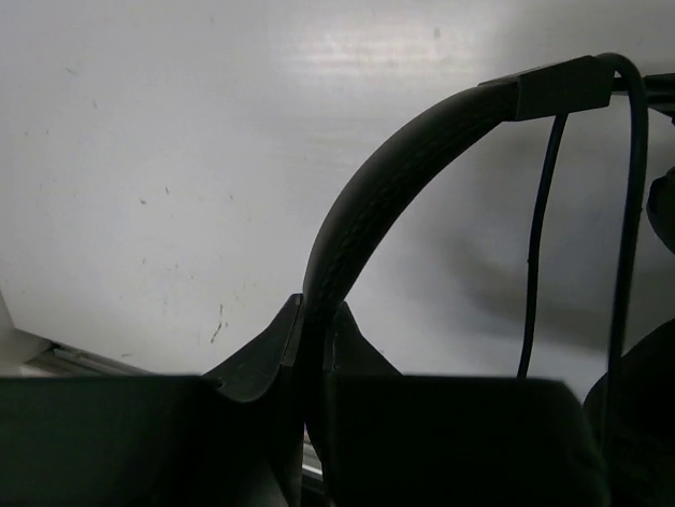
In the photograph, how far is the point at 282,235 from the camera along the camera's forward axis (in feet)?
0.856

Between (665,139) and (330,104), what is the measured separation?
149 millimetres

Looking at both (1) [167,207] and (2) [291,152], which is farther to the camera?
(1) [167,207]

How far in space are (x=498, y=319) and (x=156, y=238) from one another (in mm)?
235

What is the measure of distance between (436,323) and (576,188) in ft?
0.334

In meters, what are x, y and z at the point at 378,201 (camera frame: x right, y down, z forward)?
(0.010, -0.012, 0.101)

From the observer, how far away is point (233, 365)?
8.5cm

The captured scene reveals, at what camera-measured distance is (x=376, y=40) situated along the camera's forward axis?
0.198 meters

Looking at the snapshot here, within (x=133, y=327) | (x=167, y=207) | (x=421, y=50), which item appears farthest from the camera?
(x=133, y=327)

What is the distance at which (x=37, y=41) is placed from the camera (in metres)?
0.273

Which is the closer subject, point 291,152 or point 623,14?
point 623,14

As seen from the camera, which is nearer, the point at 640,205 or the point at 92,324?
the point at 640,205

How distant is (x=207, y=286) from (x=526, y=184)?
21.7 cm

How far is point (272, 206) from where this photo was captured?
0.838ft

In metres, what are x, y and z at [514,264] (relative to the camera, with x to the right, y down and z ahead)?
(0.090, 0.006, 0.215)

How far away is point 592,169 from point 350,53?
0.123 m

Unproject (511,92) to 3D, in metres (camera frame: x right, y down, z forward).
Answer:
(0.042, -0.039, 0.102)

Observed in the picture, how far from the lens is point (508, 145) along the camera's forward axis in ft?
0.639

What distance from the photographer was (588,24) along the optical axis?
16.7 centimetres

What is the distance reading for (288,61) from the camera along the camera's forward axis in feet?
0.714

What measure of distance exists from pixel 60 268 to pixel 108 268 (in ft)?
0.195

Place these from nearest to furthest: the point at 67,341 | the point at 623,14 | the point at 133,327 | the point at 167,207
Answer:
the point at 623,14 < the point at 167,207 < the point at 133,327 < the point at 67,341

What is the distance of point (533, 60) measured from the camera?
0.178 meters
